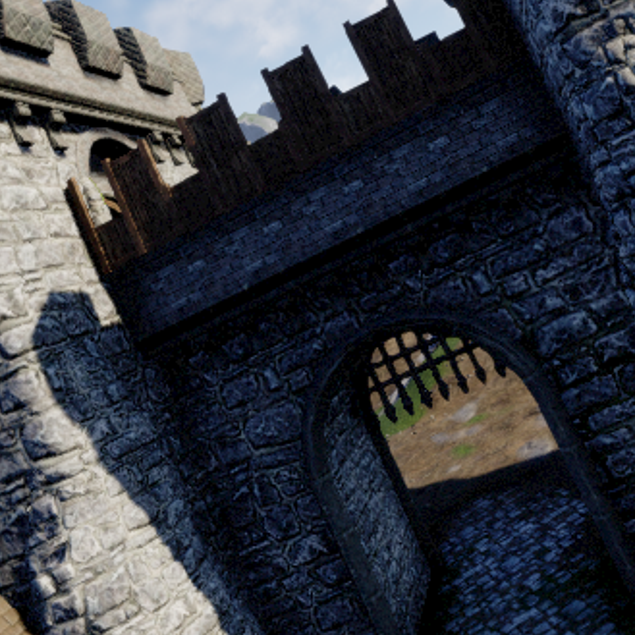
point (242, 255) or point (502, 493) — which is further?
point (502, 493)

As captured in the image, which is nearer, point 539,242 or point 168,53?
point 539,242

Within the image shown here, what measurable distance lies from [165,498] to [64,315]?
392cm

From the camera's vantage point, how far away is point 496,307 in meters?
12.0

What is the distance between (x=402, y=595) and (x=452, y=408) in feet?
54.9

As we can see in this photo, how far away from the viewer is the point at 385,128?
11.3 meters

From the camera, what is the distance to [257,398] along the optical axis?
13.9 metres

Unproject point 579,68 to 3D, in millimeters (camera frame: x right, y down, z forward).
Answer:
(3685, -3487, 7879)

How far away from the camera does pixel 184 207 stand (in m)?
12.9

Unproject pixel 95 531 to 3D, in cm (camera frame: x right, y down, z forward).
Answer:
(-362, 340, 1157)

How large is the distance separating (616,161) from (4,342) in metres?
10.5

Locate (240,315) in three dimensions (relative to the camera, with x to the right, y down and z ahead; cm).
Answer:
(-155, -16, 1326)

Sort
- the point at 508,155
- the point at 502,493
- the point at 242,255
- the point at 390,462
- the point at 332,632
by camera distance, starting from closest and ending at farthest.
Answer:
1. the point at 508,155
2. the point at 242,255
3. the point at 332,632
4. the point at 390,462
5. the point at 502,493

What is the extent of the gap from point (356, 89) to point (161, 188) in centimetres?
456

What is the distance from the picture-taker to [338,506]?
13.6 m

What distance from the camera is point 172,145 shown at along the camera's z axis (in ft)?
60.6

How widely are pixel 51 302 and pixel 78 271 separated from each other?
1.15 metres

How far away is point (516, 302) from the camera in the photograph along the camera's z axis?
1182 centimetres

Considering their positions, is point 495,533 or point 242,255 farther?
point 495,533

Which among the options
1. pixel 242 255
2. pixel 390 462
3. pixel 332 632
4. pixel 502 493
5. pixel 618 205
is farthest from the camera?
pixel 502 493

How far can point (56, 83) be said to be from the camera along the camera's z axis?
14016mm

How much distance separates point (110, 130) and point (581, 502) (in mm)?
15657

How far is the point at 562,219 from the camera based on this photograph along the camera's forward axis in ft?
36.9
